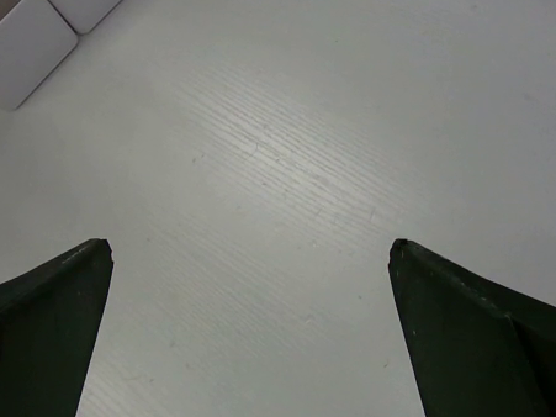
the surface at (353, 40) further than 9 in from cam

Yes

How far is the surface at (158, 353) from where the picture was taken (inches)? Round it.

That's 13 in.

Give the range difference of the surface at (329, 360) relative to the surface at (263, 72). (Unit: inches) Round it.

That's about -3 in.

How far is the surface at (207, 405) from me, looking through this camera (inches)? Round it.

Looks like 12 in.

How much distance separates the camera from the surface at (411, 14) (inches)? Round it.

I'd say 15 in.

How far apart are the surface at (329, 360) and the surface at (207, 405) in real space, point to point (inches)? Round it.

It's about 3 in.

